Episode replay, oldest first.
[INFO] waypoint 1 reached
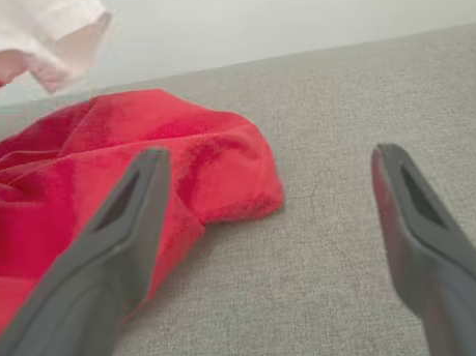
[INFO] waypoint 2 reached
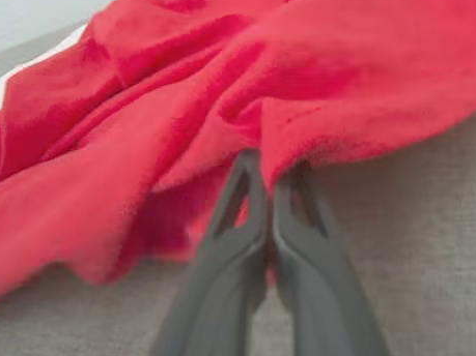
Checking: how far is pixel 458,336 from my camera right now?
Roughly 4.9 in.
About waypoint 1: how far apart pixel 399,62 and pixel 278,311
Roughly 10.4 in.
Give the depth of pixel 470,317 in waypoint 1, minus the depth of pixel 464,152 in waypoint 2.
-3.3 in.
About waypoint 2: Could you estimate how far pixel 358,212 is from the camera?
Roughly 6.4 in.
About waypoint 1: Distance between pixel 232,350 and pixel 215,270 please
Roughly 1.8 in.
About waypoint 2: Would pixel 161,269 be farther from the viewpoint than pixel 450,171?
Yes.
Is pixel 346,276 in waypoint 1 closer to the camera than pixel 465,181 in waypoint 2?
No.
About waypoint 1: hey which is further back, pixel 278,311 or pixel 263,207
Pixel 263,207.
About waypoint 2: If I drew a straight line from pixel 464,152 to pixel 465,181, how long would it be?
Roughly 0.4 in.
